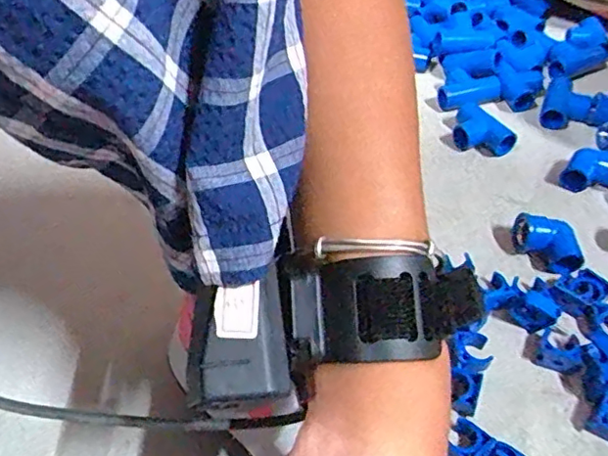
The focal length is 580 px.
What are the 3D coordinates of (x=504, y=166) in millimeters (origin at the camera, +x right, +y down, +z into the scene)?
(197, -60, 584)

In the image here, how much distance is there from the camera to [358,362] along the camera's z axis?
0.659 feet

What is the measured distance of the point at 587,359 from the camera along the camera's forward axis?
419 millimetres

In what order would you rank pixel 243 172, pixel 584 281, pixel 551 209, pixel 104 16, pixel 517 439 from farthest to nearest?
pixel 551 209
pixel 584 281
pixel 517 439
pixel 243 172
pixel 104 16

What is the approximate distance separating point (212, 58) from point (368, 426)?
12.7 centimetres

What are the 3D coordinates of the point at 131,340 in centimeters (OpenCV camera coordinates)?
(-13.1, 8.5, 43.8)

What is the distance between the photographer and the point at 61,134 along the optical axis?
0.188 metres

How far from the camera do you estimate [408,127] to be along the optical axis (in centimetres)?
22.6

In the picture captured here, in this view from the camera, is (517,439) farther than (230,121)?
Yes

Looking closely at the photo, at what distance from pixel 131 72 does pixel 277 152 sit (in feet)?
0.191

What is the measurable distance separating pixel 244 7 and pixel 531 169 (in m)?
0.468

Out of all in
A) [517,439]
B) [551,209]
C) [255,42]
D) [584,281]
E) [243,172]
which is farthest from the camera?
[551,209]

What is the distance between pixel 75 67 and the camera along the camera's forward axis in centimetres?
15.9

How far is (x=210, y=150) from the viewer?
7.47 inches

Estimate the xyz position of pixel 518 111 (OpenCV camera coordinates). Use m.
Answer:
(0.231, -0.127, 0.642)

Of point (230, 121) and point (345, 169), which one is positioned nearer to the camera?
point (230, 121)

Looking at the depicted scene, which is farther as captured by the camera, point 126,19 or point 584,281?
point 584,281

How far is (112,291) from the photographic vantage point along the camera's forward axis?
0.467m

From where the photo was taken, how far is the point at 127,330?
1.454 ft

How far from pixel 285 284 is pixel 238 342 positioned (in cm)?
2.8

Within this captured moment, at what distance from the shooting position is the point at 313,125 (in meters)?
0.215

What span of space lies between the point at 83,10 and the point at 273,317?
11.3cm
